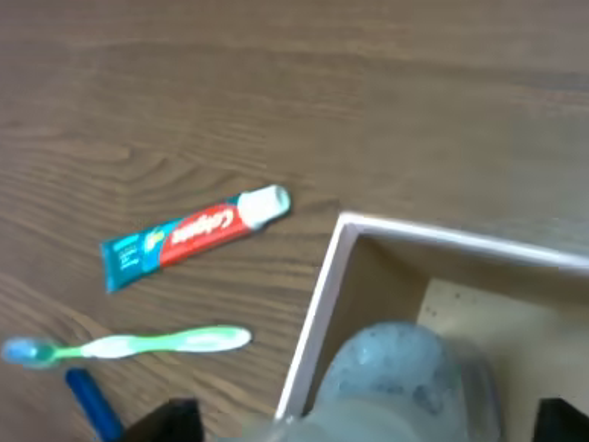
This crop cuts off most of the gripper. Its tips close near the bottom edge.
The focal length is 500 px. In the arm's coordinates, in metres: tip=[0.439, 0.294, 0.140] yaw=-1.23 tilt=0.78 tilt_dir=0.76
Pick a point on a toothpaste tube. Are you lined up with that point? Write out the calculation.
Toothpaste tube: at (145, 250)
Spot straight below the gripper: (473, 403)
Error right in the picture ~ -0.203 m
Error up in the picture ~ 0.088 m
Picture right, in the arm's axes = (cos(yaw), sin(yaw)) = (cos(-1.23), sin(-1.23)) = (0.334, -0.942)
Picture up, in the arm's axes = (-sin(yaw), cos(yaw)) = (0.942, 0.334)
Move = error right * picture right + error up * picture up = -0.203 * (0.334, -0.942) + 0.088 * (0.942, 0.334) = (0.015, 0.221) m
New position = tip + move = (0.439, 0.294) + (0.015, 0.221) = (0.454, 0.515) m
Length of the move = sqrt(0.015**2 + 0.221**2) = 0.222 m
Lined up (within 0.02 m)? 0.222 >= 0.02, so no
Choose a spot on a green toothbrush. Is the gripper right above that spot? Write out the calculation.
Green toothbrush: at (31, 352)
Spot straight below the gripper: (473, 403)
Error right in the picture ~ -0.286 m
Error up in the picture ~ 0.024 m
Picture right, in the arm's axes = (cos(yaw), sin(yaw)) = (cos(-1.23), sin(-1.23)) = (0.334, -0.942)
Picture up, in the arm's axes = (-sin(yaw), cos(yaw)) = (0.942, 0.334)
Move = error right * picture right + error up * picture up = -0.286 * (0.334, -0.942) + 0.024 * (0.942, 0.334) = (-0.073, 0.277) m
New position = tip + move = (0.439, 0.294) + (-0.073, 0.277) = (0.366, 0.571) m
Length of the move = sqrt((-0.073)**2 + 0.277**2) = 0.286 m
Lined up (within 0.02 m)? 0.286 >= 0.02, so no
